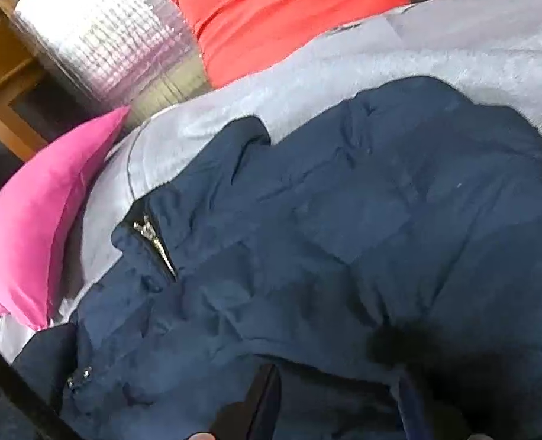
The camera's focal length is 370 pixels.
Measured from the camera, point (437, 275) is 124 mm away.
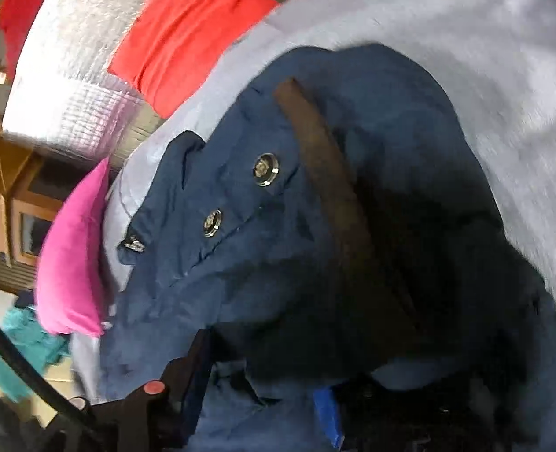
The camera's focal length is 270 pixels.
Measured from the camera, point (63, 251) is 439 mm away.
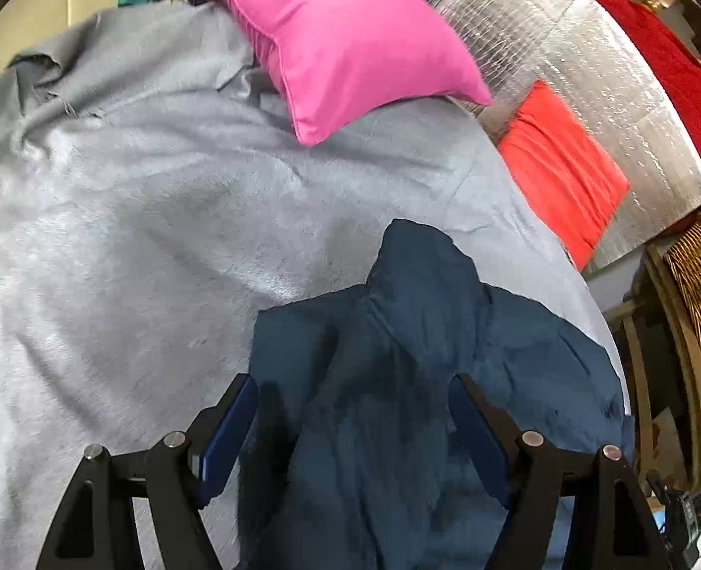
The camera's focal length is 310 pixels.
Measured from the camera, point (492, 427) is 75 mm away.
